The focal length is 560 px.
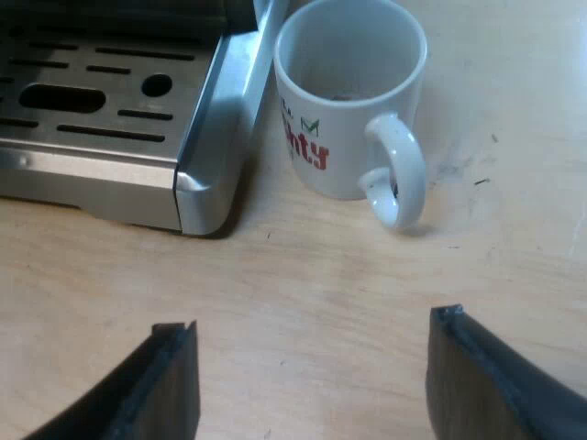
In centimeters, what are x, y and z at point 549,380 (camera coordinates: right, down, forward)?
(3.8, 2.3, 8.8)

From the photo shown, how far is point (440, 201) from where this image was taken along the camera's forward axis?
1.186 feet

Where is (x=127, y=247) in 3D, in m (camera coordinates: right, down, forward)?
(-0.110, 0.011, 0.358)

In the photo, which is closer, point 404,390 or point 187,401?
point 187,401

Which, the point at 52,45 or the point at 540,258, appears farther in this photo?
the point at 52,45

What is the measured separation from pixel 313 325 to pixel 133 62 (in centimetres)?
20.0

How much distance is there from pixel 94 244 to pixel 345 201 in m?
0.163

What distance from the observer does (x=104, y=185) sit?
32.8 cm

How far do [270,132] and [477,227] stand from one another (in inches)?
6.09

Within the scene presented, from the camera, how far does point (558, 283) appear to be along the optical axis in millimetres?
330

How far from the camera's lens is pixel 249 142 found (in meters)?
0.364

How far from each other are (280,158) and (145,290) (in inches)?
4.93

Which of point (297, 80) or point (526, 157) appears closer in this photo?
point (297, 80)

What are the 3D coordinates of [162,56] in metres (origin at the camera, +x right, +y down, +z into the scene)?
(-0.089, -0.112, 0.362)

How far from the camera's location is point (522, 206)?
35.6 cm

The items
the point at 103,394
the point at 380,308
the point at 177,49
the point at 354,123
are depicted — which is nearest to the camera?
the point at 103,394

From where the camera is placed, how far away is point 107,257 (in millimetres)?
355

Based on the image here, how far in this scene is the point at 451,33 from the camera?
1.409ft

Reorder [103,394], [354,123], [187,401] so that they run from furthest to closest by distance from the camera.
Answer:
[354,123], [187,401], [103,394]

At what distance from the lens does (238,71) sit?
353 mm

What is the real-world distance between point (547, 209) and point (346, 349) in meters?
0.156

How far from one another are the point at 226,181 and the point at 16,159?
123 millimetres

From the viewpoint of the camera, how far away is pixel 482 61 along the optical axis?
0.414 m
